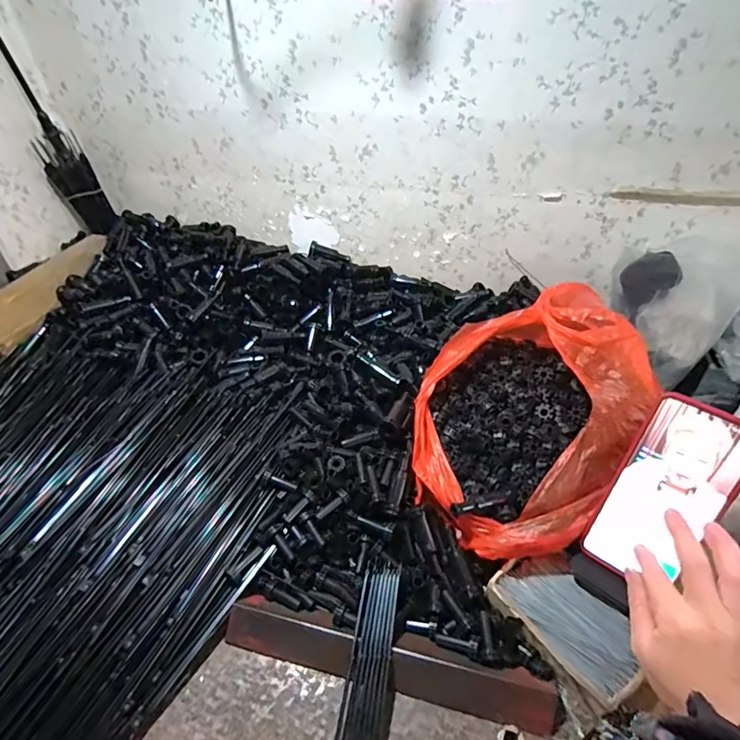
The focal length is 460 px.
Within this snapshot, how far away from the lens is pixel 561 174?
1.984 ft

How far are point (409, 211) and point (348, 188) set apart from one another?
9.8 centimetres

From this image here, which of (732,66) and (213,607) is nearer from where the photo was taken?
(213,607)

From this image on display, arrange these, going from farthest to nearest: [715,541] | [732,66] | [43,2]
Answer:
[43,2]
[732,66]
[715,541]

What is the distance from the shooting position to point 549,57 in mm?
526

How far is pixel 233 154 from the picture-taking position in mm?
703

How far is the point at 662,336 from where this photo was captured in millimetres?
571

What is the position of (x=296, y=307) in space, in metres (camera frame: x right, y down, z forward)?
(-0.116, -0.098, 0.731)

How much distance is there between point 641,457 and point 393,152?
49.2 centimetres

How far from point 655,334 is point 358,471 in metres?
0.402

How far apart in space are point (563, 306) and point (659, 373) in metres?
0.201

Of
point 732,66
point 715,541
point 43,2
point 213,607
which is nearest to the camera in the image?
point 715,541

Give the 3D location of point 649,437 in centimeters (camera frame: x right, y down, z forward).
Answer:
(23.6, 5.7, 39.0)

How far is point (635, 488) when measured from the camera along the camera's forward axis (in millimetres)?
396

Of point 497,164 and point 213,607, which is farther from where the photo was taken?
point 497,164

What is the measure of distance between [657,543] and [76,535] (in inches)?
21.14

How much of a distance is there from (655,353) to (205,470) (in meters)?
0.553

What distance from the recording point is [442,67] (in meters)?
0.557

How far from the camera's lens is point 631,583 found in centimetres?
36.2

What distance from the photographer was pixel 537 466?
1.508 ft

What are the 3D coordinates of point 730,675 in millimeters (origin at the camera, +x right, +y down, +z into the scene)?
(231, 195, 295)

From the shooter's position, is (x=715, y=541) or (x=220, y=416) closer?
(x=715, y=541)

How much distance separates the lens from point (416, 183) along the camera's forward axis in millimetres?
659
